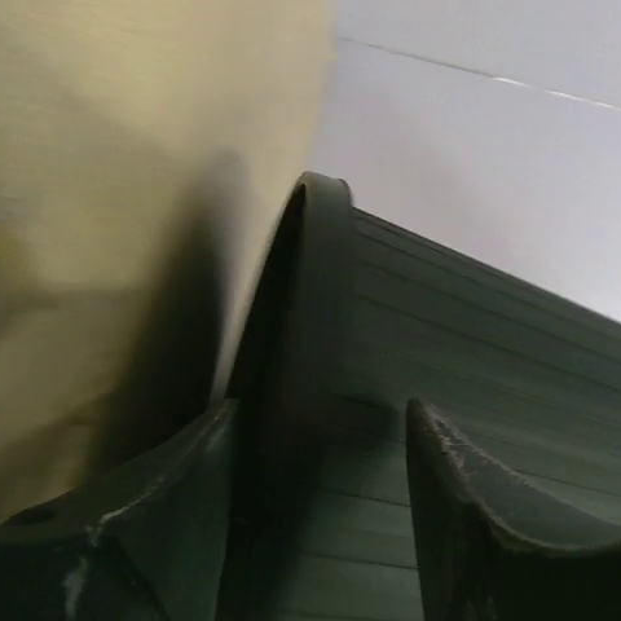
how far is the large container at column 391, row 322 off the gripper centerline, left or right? Looks like 1.7 cm right.
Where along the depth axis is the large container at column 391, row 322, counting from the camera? Its depth is about 15.0 cm.
